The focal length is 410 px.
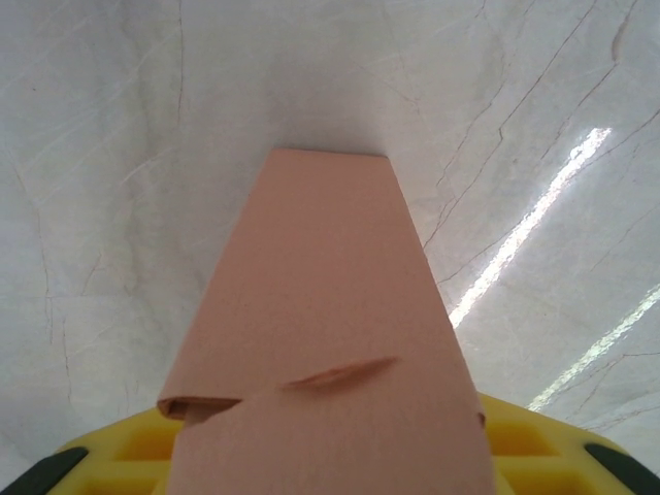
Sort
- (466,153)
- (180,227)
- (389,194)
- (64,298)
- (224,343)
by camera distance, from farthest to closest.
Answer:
(64,298), (180,227), (466,153), (389,194), (224,343)

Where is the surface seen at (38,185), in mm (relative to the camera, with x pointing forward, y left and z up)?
(153, 110, 24)

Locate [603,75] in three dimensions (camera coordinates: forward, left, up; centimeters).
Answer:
(11.7, -8.1, 5.1)

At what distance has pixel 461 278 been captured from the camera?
156mm

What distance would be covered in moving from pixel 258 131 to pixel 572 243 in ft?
0.39

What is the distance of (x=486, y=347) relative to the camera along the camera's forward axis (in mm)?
171

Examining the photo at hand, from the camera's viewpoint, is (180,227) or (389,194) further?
(180,227)

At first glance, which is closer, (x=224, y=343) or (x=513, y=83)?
(x=224, y=343)

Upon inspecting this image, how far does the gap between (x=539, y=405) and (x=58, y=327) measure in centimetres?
22.9

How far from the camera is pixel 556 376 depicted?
0.579 feet

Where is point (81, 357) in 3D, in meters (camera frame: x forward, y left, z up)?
(0.199, 0.121, -0.054)

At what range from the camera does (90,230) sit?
161 mm

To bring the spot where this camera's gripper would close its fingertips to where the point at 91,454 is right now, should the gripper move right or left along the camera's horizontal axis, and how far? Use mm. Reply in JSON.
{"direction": "left", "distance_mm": 37}

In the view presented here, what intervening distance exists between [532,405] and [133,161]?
0.655 ft

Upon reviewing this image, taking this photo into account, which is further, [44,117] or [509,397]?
[509,397]

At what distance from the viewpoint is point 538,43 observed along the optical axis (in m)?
0.12

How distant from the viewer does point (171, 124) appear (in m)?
0.14

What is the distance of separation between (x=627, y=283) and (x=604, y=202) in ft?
0.12

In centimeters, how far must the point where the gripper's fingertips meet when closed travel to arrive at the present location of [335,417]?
4.3

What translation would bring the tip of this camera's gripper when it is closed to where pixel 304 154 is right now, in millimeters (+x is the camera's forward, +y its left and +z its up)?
(40, 8, 66)

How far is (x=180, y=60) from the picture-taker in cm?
12.6

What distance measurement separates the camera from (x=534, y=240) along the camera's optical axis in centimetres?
14.5

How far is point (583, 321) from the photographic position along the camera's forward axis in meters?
0.16

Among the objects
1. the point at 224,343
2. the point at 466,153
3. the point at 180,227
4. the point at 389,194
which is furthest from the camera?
the point at 180,227

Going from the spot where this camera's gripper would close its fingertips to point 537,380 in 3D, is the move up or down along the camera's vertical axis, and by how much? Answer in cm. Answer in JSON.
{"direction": "down", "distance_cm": 2.3}

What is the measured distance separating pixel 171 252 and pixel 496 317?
0.439ft
